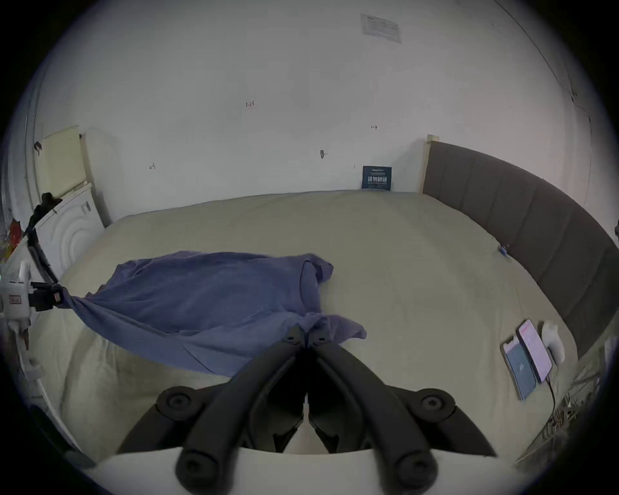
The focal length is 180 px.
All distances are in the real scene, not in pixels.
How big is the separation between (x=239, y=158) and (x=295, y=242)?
62.3cm

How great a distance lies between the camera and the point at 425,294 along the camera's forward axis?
1.042 feet

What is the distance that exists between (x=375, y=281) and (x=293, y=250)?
0.21m

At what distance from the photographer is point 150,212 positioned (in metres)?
0.85

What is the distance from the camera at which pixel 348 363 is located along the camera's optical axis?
0.224ft

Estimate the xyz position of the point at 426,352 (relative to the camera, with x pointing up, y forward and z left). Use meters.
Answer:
(-0.167, 0.224, -0.186)

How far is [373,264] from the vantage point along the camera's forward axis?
1.326ft

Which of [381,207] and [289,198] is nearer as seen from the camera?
[381,207]

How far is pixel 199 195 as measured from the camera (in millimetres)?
884

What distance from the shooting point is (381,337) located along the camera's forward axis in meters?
0.26

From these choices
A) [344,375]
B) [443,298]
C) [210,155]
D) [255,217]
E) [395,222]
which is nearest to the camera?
[344,375]

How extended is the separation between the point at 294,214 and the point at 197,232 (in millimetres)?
359

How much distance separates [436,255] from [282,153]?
0.79 metres

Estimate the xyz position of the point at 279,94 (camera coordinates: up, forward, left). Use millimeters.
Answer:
(715, 652, 141)

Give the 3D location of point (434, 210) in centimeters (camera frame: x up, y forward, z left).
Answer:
(15.8, 64.6, -52.3)

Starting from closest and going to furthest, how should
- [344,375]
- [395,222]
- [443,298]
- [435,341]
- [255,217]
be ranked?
1. [344,375]
2. [435,341]
3. [443,298]
4. [395,222]
5. [255,217]

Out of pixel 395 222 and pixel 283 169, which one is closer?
pixel 395 222

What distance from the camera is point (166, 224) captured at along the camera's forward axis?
2.186ft

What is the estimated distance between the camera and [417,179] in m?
0.94

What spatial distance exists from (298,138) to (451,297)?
34.40 inches

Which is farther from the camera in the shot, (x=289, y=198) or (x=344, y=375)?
(x=289, y=198)

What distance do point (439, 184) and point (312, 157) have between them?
0.66m

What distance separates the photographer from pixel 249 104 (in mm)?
661
